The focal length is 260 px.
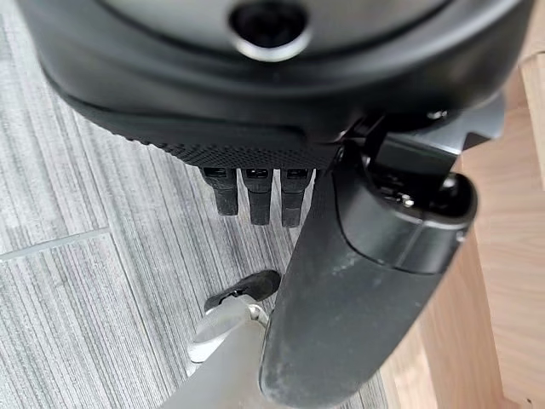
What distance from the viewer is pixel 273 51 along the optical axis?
0.042 meters

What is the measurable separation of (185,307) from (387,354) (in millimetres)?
575

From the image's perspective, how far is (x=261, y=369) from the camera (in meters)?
0.086

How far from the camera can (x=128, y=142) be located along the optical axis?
0.522 meters

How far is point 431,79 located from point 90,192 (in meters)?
0.616

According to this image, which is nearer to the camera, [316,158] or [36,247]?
[316,158]

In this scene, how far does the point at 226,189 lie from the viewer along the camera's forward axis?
0.154 m

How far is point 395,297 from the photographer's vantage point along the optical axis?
5.3cm

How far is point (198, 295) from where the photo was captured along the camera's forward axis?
1.855 ft

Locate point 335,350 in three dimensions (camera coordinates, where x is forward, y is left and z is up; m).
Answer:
(0.060, -0.012, -0.032)

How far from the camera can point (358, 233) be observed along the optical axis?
5.0 centimetres

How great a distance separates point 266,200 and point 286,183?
0.033m

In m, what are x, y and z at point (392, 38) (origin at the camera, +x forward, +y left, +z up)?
(0.039, -0.016, 0.027)

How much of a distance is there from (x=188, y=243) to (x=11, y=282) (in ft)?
1.054

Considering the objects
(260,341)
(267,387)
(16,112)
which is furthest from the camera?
(16,112)

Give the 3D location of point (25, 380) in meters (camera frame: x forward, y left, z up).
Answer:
(0.487, 0.500, -0.320)

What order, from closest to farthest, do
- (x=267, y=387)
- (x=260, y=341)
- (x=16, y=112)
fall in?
1. (x=267, y=387)
2. (x=260, y=341)
3. (x=16, y=112)

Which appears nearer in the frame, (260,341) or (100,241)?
(260,341)

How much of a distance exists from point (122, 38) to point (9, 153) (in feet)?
2.144

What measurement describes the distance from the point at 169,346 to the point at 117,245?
0.238 meters

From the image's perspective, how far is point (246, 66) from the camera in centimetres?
4.4

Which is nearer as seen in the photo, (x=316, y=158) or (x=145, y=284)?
(x=316, y=158)

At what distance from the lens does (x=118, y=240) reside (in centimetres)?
52.3
